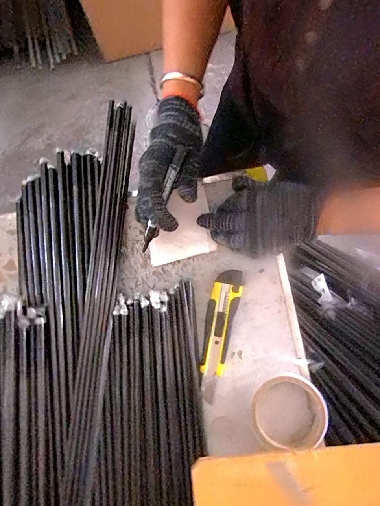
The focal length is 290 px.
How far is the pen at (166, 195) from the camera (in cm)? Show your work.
Opposite edges: (183, 145), (144, 252)
Real size across the line of sight ≈ 13.5 cm
Size in the image = √((183 - 144)² + (252 - 145)²) = 114 px
Depth = focal length · real size / size in the image = 290 · 13.5 / 114 = 34.3 cm
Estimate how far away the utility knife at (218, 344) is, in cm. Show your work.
Opposite edges: (234, 269), (203, 398)
Real size across the line of sight ≈ 17.5 cm
Size in the image = √((234 - 203)² + (398 - 269)²) = 133 px
Depth = focal length · real size / size in the image = 290 · 17.5 / 133 = 38.2 cm
